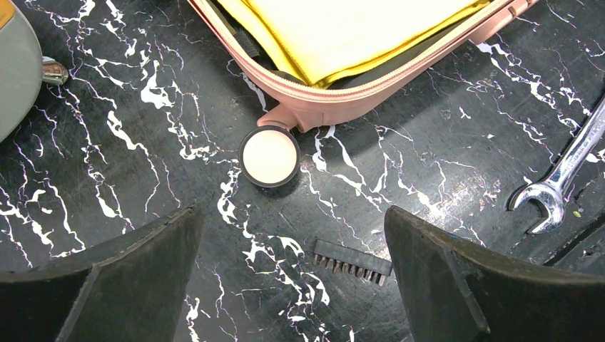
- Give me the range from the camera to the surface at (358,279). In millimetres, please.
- Estimated at 299 mm.
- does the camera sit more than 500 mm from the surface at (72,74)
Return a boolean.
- false
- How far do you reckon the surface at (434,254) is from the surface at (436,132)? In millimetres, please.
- Somewhere around 254 mm.
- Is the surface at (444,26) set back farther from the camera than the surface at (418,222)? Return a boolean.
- true
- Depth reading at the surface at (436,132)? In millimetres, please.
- Around 319 mm.
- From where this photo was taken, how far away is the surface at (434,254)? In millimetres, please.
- The depth is 96 mm.
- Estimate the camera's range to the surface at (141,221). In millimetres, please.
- 314 mm, roughly.
